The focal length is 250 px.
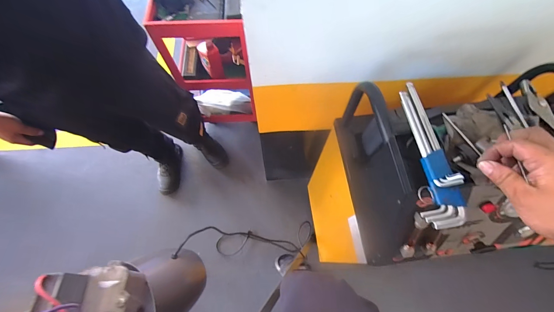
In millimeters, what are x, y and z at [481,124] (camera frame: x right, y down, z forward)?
(317, -48, 394)

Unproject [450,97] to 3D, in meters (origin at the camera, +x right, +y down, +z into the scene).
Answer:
(0.466, -0.157, 0.684)

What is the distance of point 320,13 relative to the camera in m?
0.625

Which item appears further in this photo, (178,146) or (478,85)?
(178,146)

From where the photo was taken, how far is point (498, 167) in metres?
0.295

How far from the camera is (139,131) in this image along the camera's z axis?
109.9 centimetres

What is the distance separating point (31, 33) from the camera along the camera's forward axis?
21.02 inches

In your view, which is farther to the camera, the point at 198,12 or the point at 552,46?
the point at 198,12

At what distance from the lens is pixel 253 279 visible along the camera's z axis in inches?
46.41

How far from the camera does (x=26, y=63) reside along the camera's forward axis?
557 mm

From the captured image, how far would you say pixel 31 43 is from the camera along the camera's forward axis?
1.804ft

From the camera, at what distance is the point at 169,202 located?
1.365 metres

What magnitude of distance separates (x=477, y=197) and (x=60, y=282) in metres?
0.552

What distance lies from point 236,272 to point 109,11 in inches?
42.91

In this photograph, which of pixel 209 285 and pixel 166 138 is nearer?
pixel 209 285

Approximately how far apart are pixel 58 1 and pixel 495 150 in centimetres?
79.7

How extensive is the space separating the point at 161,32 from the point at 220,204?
2.810ft

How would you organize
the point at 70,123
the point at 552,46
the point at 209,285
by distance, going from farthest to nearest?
the point at 209,285 → the point at 70,123 → the point at 552,46

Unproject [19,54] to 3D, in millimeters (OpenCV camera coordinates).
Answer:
(-540, -212, 533)

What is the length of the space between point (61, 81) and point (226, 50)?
627 mm

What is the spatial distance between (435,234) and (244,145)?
117.4 cm

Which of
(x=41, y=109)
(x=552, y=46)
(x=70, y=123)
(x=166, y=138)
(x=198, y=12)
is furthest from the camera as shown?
(x=166, y=138)

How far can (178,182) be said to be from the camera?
1.379 m
